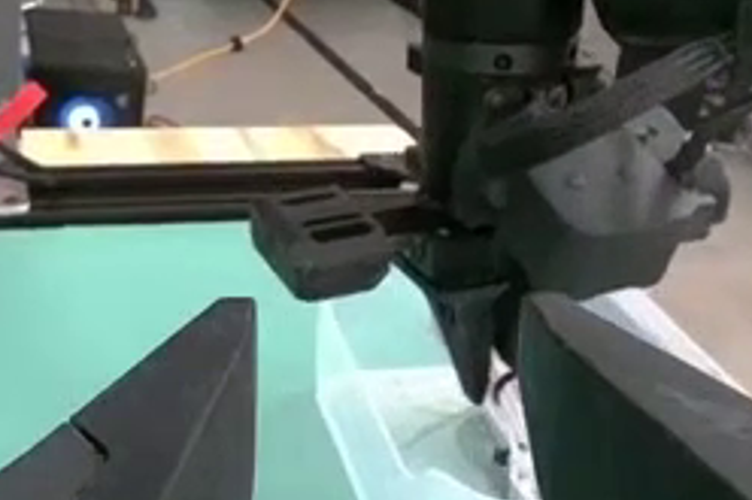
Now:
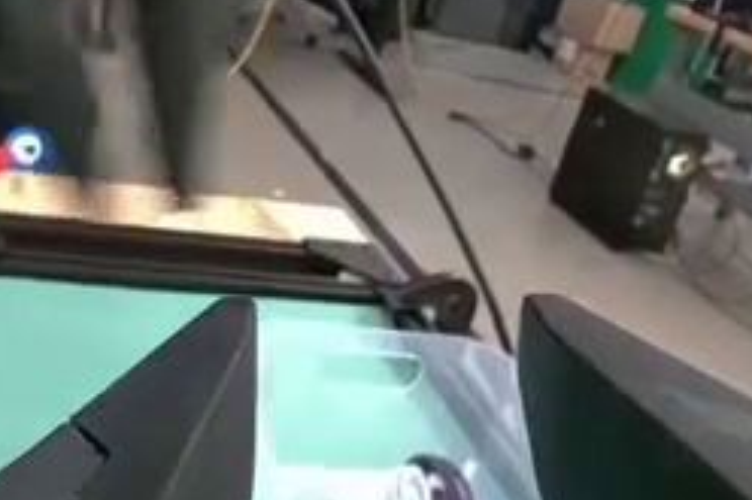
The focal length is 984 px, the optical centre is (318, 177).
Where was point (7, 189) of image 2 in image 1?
[64, 144]
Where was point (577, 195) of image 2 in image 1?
hidden
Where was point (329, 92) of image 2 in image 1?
[372, 25]
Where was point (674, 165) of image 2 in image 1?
hidden
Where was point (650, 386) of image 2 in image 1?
on the gripper
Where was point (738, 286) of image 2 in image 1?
out of view
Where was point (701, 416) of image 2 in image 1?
on the gripper
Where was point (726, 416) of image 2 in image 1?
on the gripper
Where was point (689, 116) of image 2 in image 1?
out of view
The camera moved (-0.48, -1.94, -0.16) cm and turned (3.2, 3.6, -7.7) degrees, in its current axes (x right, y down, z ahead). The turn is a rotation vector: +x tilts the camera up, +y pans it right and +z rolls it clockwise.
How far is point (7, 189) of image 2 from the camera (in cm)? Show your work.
In image 1: (64, 144)
Lens distortion: small
Without the rotation = (64, 144) rotated by (-3.2, -3.6, 7.7) degrees = (1, 160)
Parallax in y = 160 - 189 = -29 px
Pixels from centre = 160 - 177 = -17 px
Depth = (focal length * move down - pixels from centre * move ahead) / parallax = (984 * (-1.94) - (-17) * (-0.16)) / (-29) = (-1908.96 - 2.72) / (-29) = -1911.68 / (-29) = 65.9 cm
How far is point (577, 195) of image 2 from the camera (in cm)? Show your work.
In image 1: hidden, so can't triangulate
Estimated depth ~ 351.1 cm
